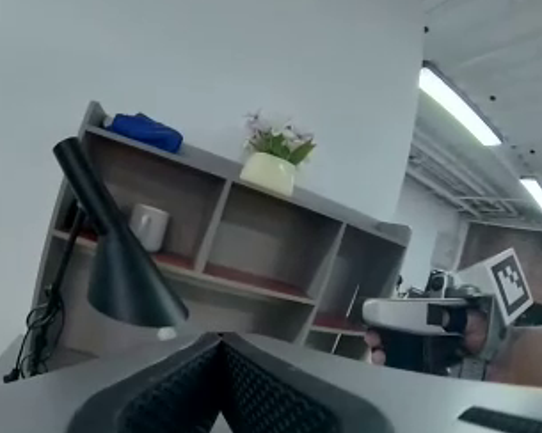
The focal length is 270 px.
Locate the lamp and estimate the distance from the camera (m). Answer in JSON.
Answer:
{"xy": [116, 261], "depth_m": 0.325}

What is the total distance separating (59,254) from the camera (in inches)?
17.95

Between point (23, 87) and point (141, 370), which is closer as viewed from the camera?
point (141, 370)

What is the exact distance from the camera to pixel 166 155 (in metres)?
0.49

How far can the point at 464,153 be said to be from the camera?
353.2 centimetres

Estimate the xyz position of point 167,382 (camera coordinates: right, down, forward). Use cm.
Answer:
(-3.1, 5.4, 7.4)

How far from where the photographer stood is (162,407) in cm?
7.0

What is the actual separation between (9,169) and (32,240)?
7.94 inches

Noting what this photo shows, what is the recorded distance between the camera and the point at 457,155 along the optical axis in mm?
3591

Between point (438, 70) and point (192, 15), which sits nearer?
point (192, 15)

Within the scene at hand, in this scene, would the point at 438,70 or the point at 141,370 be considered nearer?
the point at 141,370

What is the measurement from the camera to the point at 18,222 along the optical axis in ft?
1.67

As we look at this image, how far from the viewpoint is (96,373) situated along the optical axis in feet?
0.21

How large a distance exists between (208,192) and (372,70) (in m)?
0.72

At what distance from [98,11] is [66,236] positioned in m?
0.64

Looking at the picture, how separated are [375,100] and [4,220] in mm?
1200

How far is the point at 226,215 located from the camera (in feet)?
2.24

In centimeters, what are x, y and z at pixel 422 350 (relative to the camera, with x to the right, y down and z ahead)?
(15.5, 13.4, 25.0)
